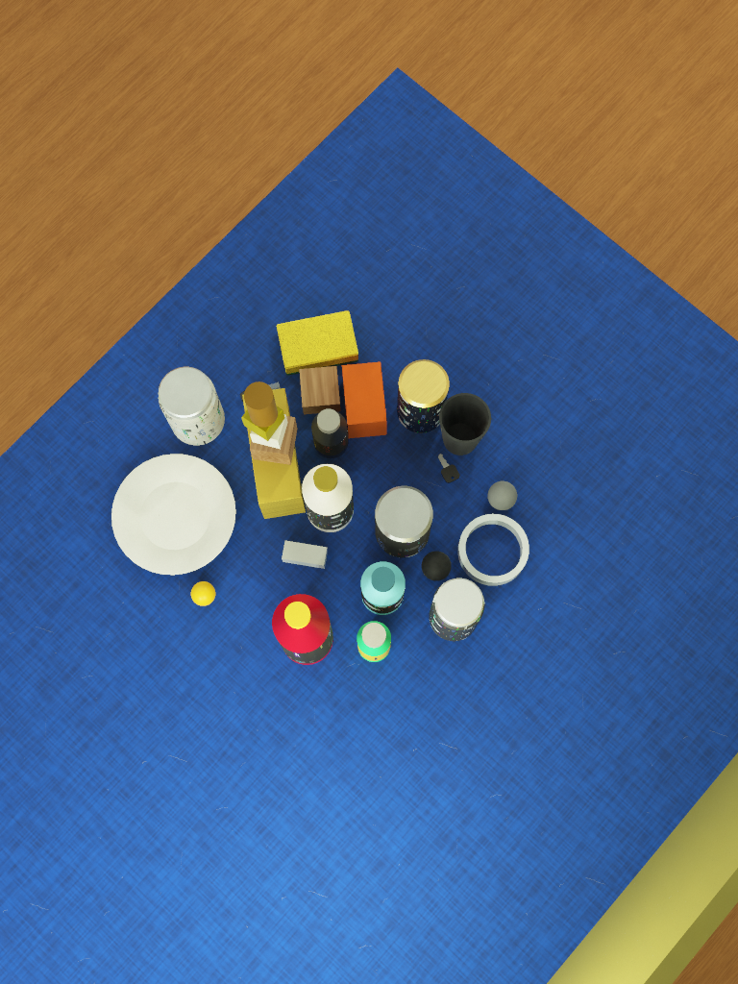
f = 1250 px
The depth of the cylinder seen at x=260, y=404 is 1.45 m.
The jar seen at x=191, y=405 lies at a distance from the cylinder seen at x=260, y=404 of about 0.19 m.
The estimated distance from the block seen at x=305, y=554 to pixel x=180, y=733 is 0.28 m.
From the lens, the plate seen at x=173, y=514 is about 1.70 m away.
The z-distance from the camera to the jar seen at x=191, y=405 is 1.61 m.
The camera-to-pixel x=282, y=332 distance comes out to 1.74 m.
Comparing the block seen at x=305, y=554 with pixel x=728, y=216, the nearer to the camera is the block seen at x=305, y=554.
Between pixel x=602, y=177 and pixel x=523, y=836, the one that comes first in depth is pixel x=523, y=836.
